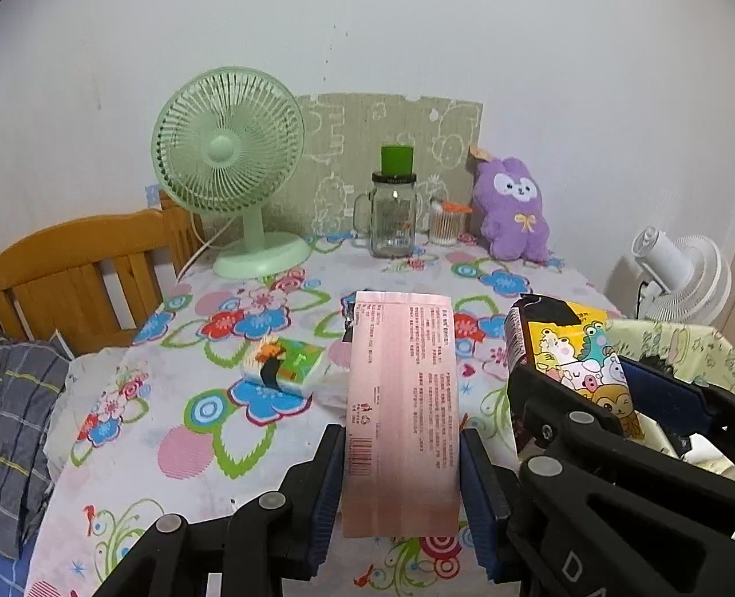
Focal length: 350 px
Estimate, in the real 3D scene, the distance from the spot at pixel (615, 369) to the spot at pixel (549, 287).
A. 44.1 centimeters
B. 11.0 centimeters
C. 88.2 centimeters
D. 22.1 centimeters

A.

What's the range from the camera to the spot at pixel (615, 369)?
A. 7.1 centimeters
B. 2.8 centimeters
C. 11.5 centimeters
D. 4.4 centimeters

C.

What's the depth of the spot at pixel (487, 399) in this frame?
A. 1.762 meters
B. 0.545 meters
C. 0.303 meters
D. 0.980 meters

C.

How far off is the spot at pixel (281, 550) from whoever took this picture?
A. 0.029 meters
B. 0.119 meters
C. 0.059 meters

C.

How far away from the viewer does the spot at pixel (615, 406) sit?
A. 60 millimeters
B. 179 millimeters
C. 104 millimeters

C.

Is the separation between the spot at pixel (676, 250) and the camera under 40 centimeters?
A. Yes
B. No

B.

